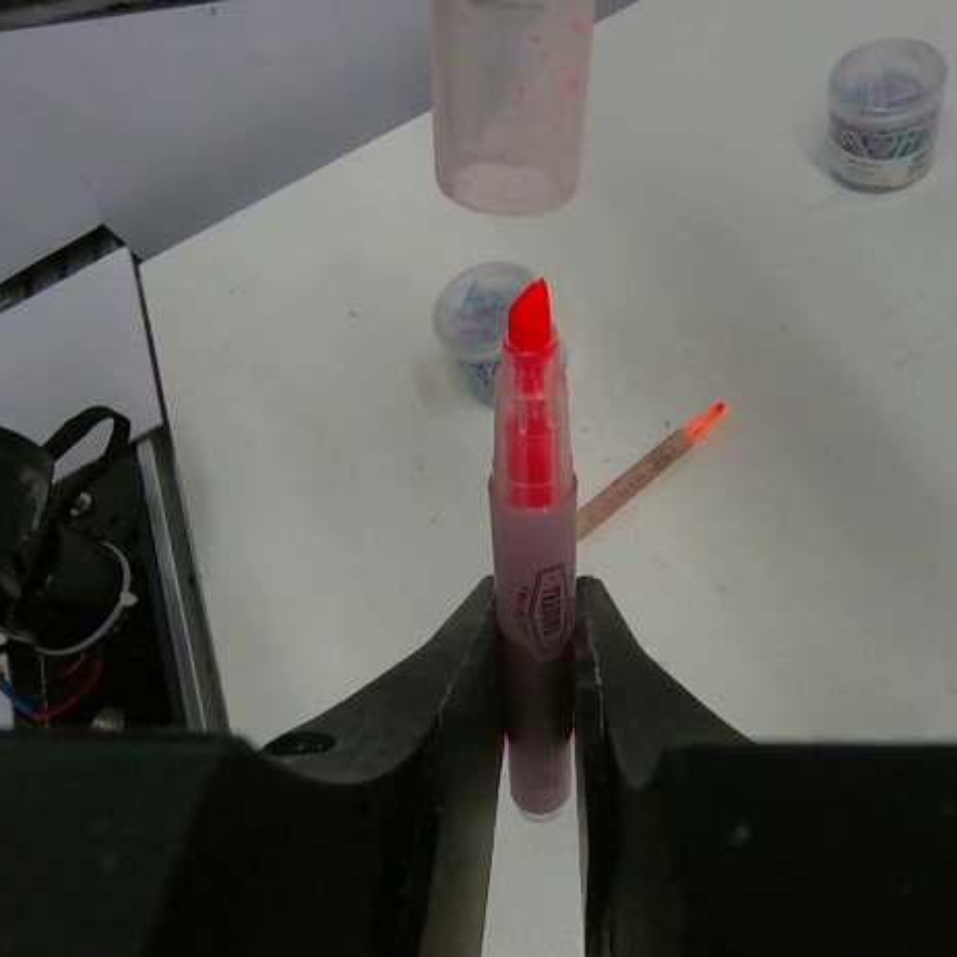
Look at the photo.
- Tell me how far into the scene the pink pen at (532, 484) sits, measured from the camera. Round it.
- 0.10 m
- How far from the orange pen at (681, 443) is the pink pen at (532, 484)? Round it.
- 0.32 m
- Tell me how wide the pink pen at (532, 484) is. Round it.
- 0.01 m
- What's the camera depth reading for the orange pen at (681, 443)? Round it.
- 0.40 m
